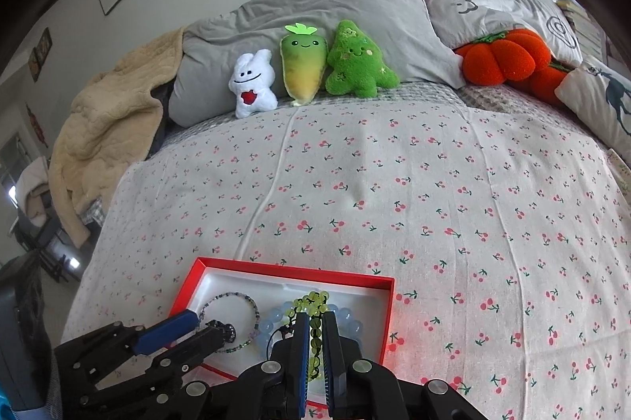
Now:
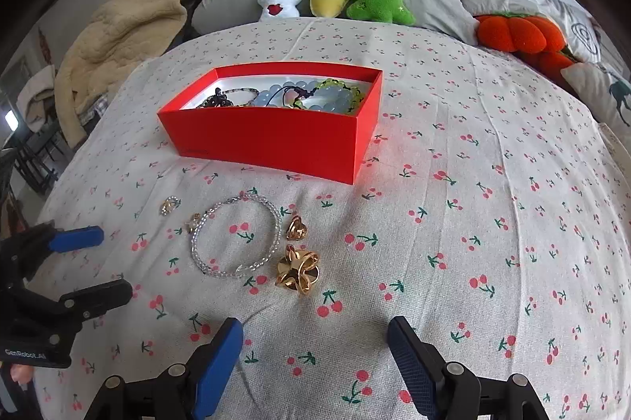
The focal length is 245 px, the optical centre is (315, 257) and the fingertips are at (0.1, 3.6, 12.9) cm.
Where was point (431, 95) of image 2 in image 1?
[446, 237]
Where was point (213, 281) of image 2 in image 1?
out of view
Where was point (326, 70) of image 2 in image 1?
[328, 277]
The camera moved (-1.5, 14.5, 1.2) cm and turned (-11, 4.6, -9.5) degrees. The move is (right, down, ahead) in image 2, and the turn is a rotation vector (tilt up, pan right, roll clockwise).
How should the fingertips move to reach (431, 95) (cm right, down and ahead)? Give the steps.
Same point in image 1: (446, 237)
Lens distortion: too large to triangulate
Depth by eye ≈ 20.9 cm
Right of the camera ≈ 13.2 cm
Down from the camera ≈ -18.4 cm
Offset = (right, down, depth) - fingertips = (13.2, -18.4, 20.9) - (0.1, 3.6, 12.9) = (13.1, -22.0, 8.0) cm
If I closed now, would that point be between the fingertips? no
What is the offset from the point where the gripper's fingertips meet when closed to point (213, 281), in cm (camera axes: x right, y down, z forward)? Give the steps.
Same point in image 1: out of view, so can't triangulate
Depth by eye ≈ 13.8 cm
Right of the camera ≈ -6.2 cm
Down from the camera ≈ 1.5 cm
Offset = (right, down, depth) - fingertips = (-6.2, 1.5, 13.8) - (0.1, 3.6, 12.9) = (-6.3, -2.1, 0.9) cm
If I closed now, would that point be between the fingertips? no
